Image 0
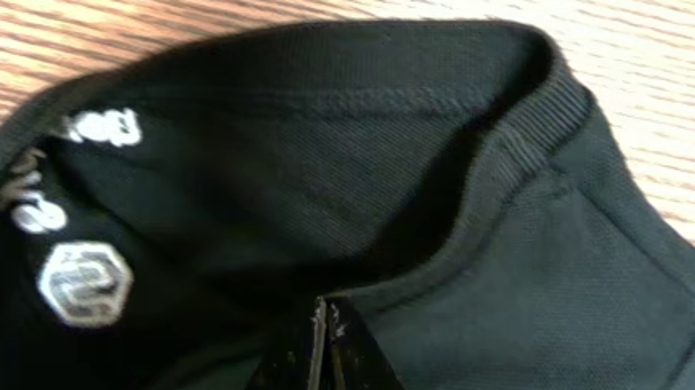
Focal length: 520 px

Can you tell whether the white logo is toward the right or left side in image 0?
left

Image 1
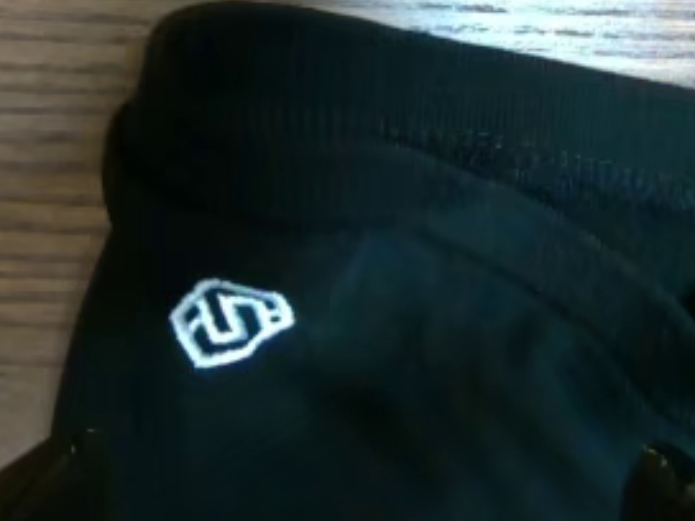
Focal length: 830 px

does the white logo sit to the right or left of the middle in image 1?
left

